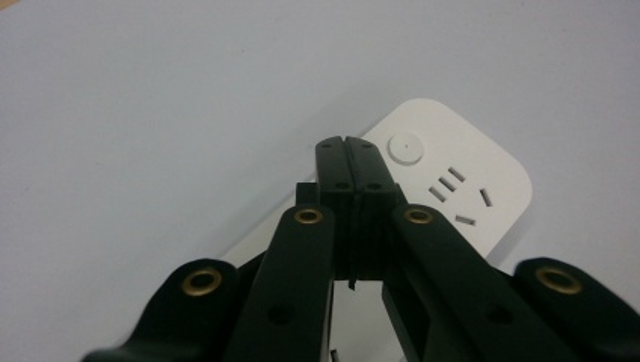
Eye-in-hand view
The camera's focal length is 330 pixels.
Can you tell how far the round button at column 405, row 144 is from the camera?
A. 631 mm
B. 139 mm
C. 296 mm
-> B
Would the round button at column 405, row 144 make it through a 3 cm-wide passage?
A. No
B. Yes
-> B
